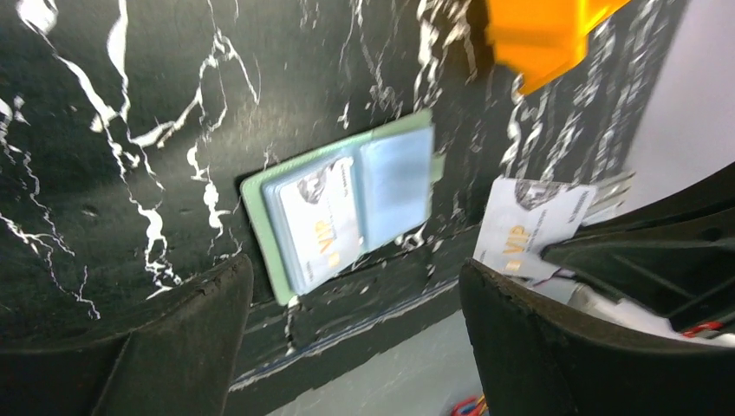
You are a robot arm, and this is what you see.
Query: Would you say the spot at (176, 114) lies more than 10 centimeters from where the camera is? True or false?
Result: True
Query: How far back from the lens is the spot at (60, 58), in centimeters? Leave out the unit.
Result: 15
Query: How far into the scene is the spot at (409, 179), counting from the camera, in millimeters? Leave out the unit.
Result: 299
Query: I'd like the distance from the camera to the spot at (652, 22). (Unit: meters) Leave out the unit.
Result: 0.49
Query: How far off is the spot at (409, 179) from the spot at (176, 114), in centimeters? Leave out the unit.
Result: 17
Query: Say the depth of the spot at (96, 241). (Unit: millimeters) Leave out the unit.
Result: 191
